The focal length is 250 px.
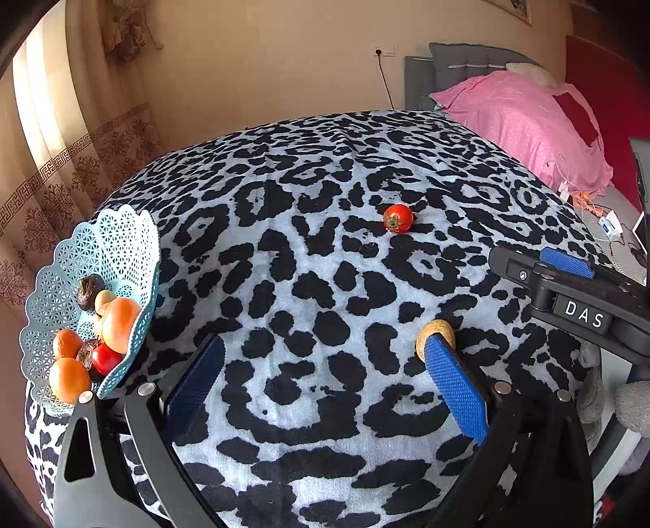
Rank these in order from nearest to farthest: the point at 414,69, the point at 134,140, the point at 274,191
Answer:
the point at 274,191 < the point at 134,140 < the point at 414,69

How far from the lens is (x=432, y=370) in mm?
104

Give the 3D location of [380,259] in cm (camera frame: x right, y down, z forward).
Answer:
(4.8, -0.6, 20.3)

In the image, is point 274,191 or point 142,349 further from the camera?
point 274,191

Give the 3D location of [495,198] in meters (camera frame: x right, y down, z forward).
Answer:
(0.212, -0.083, 0.247)

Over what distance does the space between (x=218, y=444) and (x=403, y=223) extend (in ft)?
0.723

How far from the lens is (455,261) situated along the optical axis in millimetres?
194

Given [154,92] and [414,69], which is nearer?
[154,92]

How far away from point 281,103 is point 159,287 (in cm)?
151.5

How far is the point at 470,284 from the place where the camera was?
0.584ft

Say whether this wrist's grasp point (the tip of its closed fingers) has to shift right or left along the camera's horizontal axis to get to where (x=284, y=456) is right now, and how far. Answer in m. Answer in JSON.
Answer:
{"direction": "left", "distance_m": 0.021}

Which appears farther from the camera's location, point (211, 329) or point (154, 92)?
point (154, 92)

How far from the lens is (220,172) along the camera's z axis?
0.325 metres

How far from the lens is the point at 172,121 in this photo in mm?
1166

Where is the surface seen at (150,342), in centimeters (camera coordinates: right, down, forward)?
(-14.1, 6.3, 16.3)

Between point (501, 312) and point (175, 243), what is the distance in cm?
31.8

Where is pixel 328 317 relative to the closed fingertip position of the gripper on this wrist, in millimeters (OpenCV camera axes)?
(4, 1, 42)

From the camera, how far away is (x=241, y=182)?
28.8cm

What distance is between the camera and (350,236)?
0.223 m

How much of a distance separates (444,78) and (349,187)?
5.379 ft

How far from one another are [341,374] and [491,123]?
1336 mm

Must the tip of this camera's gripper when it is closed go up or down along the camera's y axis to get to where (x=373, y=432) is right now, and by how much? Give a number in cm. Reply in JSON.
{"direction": "down", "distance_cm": 6.0}

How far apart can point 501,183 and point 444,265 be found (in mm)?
197

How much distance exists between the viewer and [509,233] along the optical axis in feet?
0.685

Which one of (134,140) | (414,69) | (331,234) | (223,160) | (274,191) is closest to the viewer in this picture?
(331,234)

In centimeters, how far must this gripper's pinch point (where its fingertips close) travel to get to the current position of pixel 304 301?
5.5

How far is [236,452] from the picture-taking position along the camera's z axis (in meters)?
0.112
